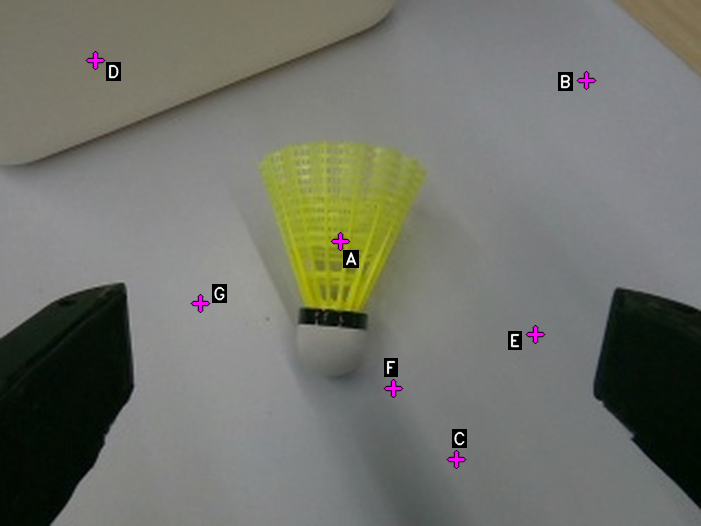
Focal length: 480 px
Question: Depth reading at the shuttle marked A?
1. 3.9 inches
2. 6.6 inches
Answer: 2. 6.6 inches

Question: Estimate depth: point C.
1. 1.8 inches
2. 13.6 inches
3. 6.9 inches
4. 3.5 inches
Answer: 3. 6.9 inches

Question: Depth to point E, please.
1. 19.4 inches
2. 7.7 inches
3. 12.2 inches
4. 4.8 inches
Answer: 2. 7.7 inches

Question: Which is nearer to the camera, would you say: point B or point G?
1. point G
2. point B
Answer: 1. point G

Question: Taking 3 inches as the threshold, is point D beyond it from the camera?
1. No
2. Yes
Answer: 2. Yes

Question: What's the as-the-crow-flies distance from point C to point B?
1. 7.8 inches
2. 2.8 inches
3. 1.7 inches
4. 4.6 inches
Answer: 1. 7.8 inches

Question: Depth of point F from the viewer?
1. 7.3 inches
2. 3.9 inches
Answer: 1. 7.3 inches

